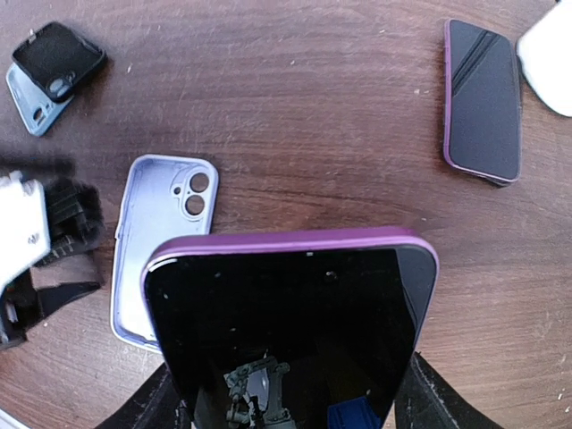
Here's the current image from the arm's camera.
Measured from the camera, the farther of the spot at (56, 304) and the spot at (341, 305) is the spot at (56, 304).
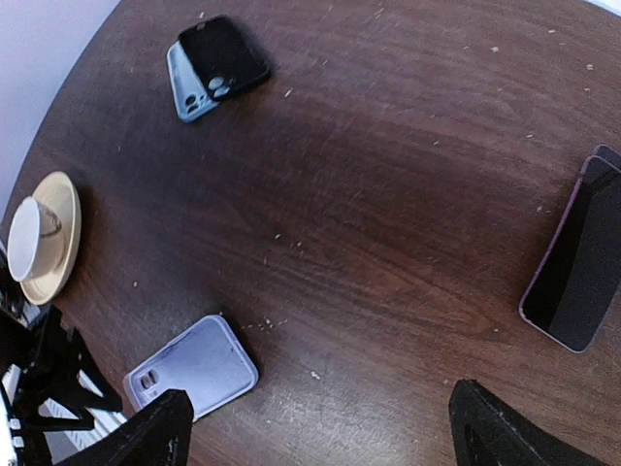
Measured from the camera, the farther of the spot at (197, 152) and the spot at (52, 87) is the spot at (52, 87).
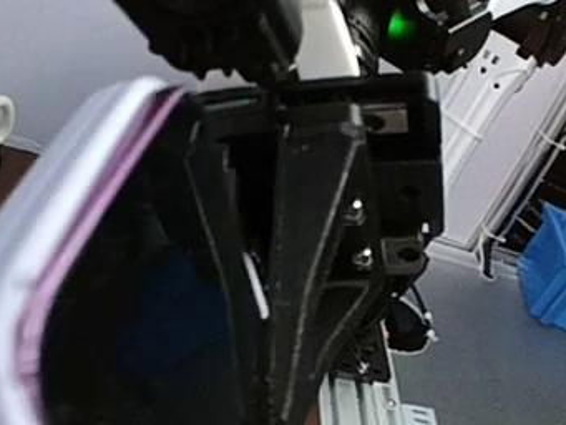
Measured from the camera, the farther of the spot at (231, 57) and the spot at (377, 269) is the spot at (377, 269).
